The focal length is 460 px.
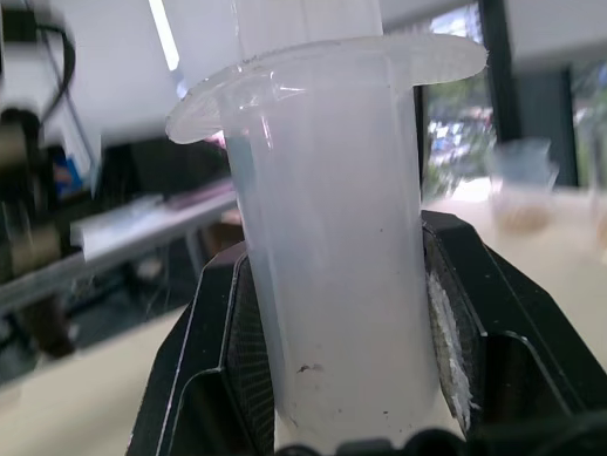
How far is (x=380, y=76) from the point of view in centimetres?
7.3

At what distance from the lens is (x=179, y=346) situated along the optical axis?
2.60 inches

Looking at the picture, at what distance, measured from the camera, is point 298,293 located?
79 millimetres

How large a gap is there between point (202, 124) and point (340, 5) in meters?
0.033

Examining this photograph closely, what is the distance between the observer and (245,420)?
2.48 inches

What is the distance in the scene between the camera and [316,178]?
7.5 cm

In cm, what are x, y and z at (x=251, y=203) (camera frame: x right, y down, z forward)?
(-0.9, -0.4, 8.0)

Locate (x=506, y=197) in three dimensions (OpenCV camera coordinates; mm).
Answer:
(238, -36, 540)

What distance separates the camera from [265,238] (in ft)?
0.261

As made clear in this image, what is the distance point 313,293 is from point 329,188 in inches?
0.72

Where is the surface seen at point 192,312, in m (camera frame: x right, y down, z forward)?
(-0.018, 0.013, 0.073)

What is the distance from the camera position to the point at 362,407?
0.271ft

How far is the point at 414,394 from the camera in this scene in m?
0.084

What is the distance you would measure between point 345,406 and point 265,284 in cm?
2.6

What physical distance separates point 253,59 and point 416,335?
55mm

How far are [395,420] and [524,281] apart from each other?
0.036 meters

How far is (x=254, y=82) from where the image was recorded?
7.3 cm
